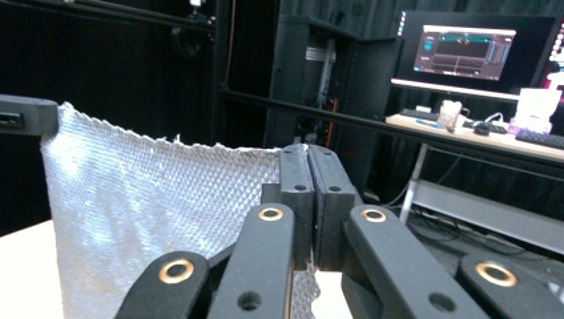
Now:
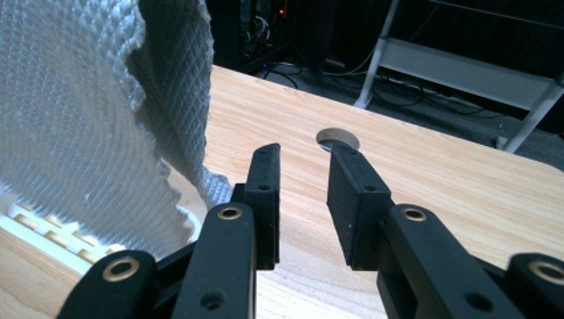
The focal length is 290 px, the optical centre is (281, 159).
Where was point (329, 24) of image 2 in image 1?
[366, 167]
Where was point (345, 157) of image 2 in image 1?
on the gripper
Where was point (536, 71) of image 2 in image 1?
out of view
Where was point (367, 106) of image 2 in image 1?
hidden
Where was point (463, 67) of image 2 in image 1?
[493, 210]
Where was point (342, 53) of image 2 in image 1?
[376, 189]
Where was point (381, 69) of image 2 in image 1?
[414, 205]
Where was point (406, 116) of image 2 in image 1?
[444, 252]
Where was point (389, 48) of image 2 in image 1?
[420, 189]
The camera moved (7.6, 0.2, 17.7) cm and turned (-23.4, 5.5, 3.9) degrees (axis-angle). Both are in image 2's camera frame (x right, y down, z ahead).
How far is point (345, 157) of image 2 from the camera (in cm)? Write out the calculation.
Same point in image 1: it moves with the camera, so can't triangulate
Estimated depth ~ 9.6 cm
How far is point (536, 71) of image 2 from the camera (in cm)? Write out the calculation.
Same point in image 1: out of view, so can't triangulate
Estimated depth ~ 148.0 cm
